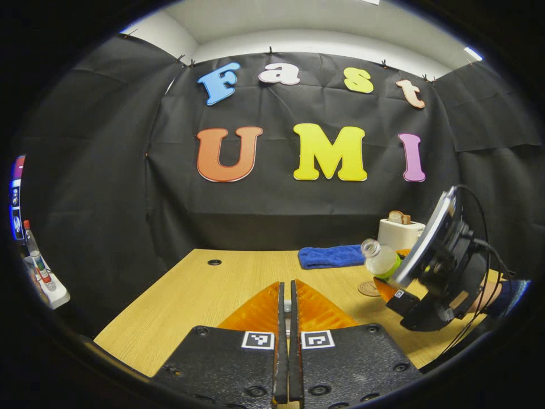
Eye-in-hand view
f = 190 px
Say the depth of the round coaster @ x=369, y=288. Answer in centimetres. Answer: 37.8 centimetres
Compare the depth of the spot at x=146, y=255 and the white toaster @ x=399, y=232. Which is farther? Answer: the spot at x=146, y=255
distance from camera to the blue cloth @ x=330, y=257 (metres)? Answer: 0.567 metres
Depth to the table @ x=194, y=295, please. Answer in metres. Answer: 0.361 metres
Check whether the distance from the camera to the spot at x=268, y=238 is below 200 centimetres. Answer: yes
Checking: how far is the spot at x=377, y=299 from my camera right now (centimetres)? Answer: 32.5 centimetres
